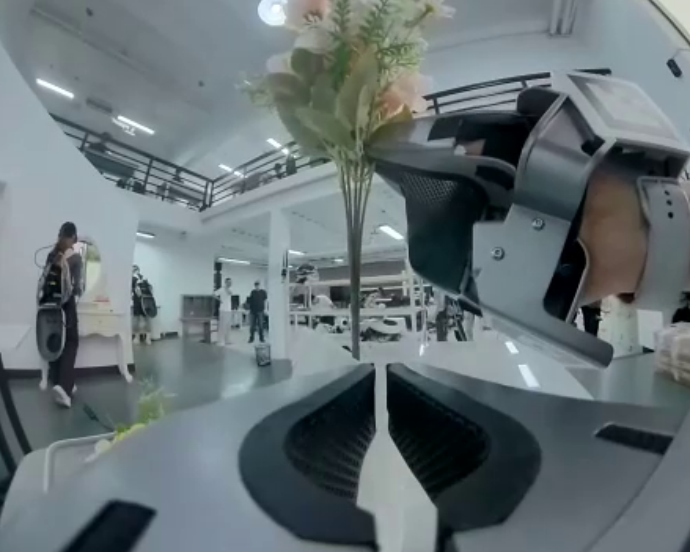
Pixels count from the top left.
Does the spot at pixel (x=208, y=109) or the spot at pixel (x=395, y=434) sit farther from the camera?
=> spot at pixel (x=208, y=109)
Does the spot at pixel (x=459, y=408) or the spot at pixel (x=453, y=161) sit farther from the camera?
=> spot at pixel (x=453, y=161)
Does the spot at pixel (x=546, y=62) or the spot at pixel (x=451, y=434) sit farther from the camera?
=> spot at pixel (x=546, y=62)
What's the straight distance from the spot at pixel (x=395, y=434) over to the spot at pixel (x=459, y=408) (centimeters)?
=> 5.1
